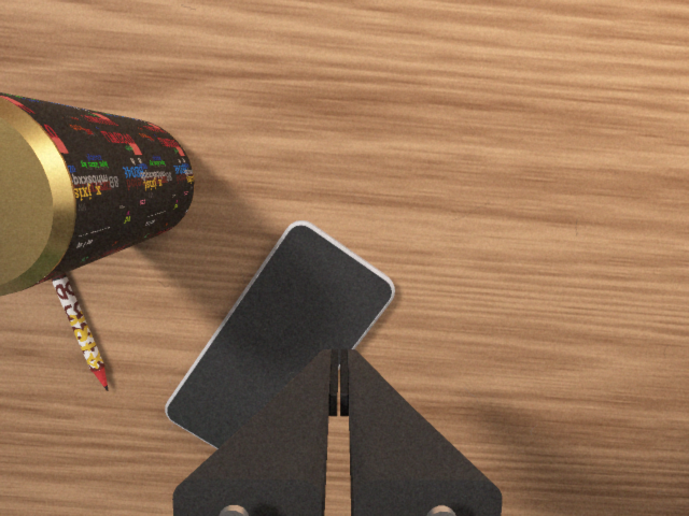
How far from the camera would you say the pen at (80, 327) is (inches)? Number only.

10.5

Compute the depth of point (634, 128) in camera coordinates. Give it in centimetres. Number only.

24.7

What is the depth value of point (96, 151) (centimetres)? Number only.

15.7

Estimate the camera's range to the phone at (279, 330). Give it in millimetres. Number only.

265

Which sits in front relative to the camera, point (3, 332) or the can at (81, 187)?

can at (81, 187)

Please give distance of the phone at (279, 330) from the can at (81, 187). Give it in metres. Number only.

0.146

